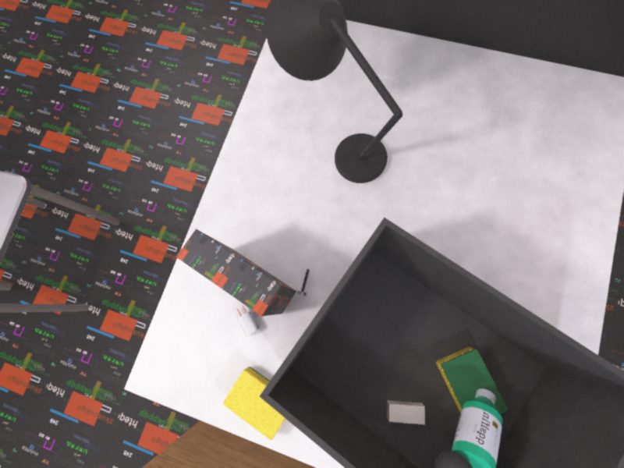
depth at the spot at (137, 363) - 27 in
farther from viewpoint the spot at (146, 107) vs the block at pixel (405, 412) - the spot at (146, 107)
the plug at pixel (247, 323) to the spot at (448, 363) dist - 15 in
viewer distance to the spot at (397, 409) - 24 in
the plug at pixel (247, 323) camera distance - 26 in
